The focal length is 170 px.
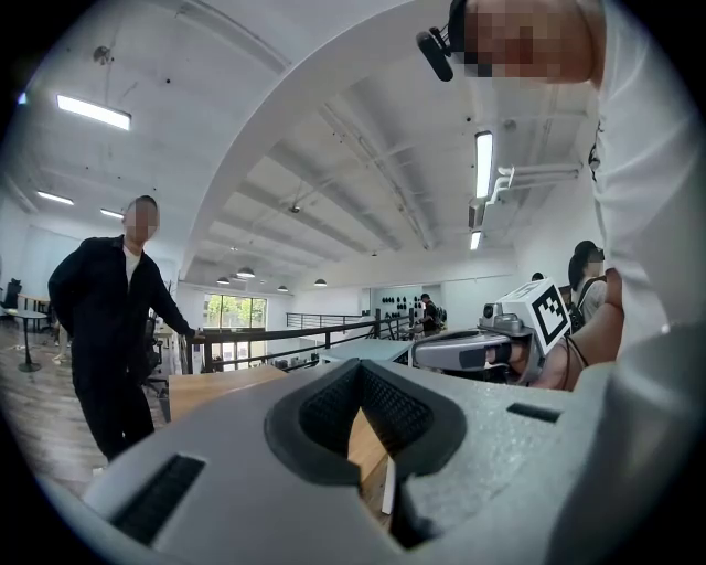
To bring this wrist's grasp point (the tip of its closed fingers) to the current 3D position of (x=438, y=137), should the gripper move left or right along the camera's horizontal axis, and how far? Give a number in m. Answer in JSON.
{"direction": "right", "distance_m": 1.170}

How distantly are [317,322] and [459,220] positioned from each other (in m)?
6.165

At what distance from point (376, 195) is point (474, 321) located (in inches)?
193.21

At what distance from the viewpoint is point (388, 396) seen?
74 millimetres

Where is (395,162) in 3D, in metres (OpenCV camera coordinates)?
(0.646, -1.885, 2.348)

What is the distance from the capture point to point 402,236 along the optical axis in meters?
5.458

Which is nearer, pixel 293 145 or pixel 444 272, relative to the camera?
pixel 293 145

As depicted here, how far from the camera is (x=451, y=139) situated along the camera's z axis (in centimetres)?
177.6

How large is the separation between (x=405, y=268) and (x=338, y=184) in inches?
157.00

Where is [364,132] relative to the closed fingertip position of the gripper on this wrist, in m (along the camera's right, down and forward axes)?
(0.113, -2.031, 1.719)

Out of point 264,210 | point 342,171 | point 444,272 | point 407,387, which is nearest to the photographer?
point 407,387

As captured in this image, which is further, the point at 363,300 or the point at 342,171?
the point at 363,300

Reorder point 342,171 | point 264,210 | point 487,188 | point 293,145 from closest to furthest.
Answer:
point 487,188 < point 293,145 < point 342,171 < point 264,210

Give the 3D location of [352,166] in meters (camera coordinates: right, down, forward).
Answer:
(-0.057, -1.981, 2.600)

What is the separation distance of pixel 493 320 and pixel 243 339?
161.7cm

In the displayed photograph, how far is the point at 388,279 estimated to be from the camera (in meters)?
6.251

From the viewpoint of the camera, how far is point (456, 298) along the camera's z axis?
512.7 cm

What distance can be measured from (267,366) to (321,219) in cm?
418.7

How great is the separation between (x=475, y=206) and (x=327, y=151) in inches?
102.50

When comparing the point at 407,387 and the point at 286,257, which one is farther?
the point at 286,257

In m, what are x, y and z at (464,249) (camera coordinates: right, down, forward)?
(3.786, -0.994, 5.127)

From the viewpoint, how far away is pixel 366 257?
673.0 cm

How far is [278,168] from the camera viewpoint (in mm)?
2622

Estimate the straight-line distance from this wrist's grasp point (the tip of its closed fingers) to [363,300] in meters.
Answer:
6.540

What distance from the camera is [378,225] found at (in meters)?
4.825

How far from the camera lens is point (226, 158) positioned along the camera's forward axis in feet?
2.512

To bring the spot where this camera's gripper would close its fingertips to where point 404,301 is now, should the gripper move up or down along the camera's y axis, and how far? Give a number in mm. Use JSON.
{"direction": "down", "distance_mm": 882}
